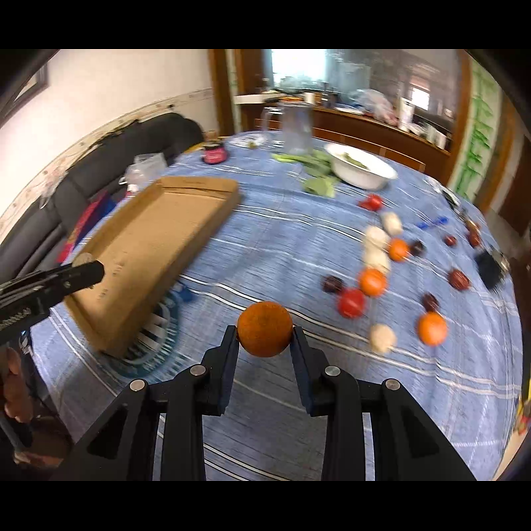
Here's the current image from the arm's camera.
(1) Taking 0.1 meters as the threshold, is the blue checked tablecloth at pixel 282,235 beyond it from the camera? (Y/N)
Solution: Y
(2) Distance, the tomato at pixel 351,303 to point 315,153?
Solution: approx 0.405 meters
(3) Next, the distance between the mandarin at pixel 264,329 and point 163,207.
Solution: Best guess: 0.342 meters.
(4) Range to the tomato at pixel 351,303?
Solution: The camera is 0.183 meters from the tomato at pixel 351,303.
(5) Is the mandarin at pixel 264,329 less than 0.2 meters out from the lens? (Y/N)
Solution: Y
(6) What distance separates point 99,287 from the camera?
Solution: Depth: 0.236 meters.
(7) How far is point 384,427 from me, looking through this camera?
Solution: Approximately 0.047 meters.
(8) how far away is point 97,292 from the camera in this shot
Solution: Its depth is about 0.231 meters.
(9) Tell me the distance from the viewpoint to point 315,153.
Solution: I'd estimate 0.418 meters.
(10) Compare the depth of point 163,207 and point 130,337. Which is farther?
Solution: Point 163,207 is farther.
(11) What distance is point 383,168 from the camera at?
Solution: Approximately 0.336 meters.
